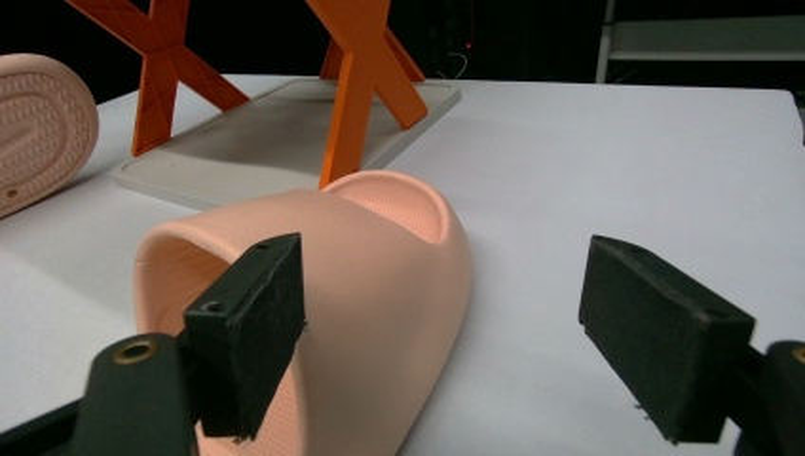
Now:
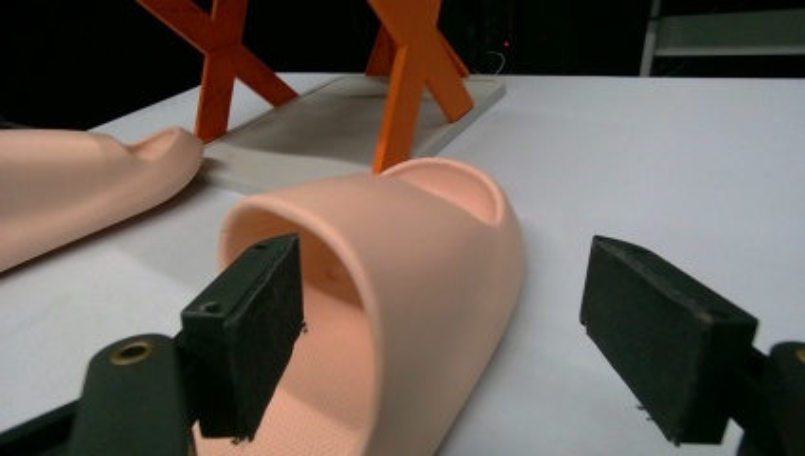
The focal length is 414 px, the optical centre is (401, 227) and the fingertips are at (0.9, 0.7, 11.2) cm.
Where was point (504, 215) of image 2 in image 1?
[449, 232]
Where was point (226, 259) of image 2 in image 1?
[142, 286]
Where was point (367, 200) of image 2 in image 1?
[297, 224]
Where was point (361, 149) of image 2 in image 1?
[312, 157]
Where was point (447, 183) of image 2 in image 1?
[392, 198]
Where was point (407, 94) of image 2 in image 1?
[355, 102]
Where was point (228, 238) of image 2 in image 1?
[144, 267]
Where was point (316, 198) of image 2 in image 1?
[238, 224]
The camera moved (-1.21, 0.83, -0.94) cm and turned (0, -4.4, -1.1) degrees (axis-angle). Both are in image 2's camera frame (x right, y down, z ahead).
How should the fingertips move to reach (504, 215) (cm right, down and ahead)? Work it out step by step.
In image 1: (449, 232)
Lens distortion: small
Corrected for the turn = (449, 232) rotated by (0, 4.4, 1.1) degrees = (481, 233)
Disparity in x = 481 - 504 = -23 px
Pixels from centre = 481 - 401 = 80 px
Depth = (focal length * move right - pixels from centre * move ahead) / disparity = (414 * (-1.21) - 80 * (-0.94)) / (-23) = (-500.94 - (-75.2)) / (-23) = -425.74 / (-23) = 18.5 cm
Right of the camera = (x - centre x) * depth / focal length = (504 - 401) * 18.5 / 414 = 4.6 cm
Down from the camera = (y - centre y) * depth / focal length = (215 - 227) * 18.5 / 414 = -0.5 cm
From the fingertips = (right, down, depth) - fingertips = (4.6, -0.5, 18.5) - (0.9, 0.7, 11.2) = (3.7, -1.2, 7.3) cm
Would the fingertips close on that exact spot? no
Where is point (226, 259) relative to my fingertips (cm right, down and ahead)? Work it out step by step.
In image 1: (142, 286)
Lens distortion: small
Corrected for the turn = (142, 286) rotated by (0, 4.4, 1.1) degrees = (183, 279)
Disparity in x = 183 - 226 = -43 px
Pixels from centre = 183 - 401 = -218 px
Depth = (focal length * move right - pixels from centre * move ahead) / disparity = (414 * (-1.21) - (-218) * (-0.94)) / (-43) = (-500.94 - 204.92) / (-43) = -705.86 / (-43) = 16.4 cm
Right of the camera = (x - centre x) * depth / focal length = (226 - 401) * 16.4 / 414 = -6.9 cm
Down from the camera = (y - centre y) * depth / focal length = (259 - 227) * 16.4 / 414 = 1.3 cm
From the fingertips = (right, down, depth) - fingertips = (-6.9, 1.3, 16.4) - (0.9, 0.7, 11.2) = (-7.8, 0.6, 5.2) cm
Would the fingertips close on that exact spot? no
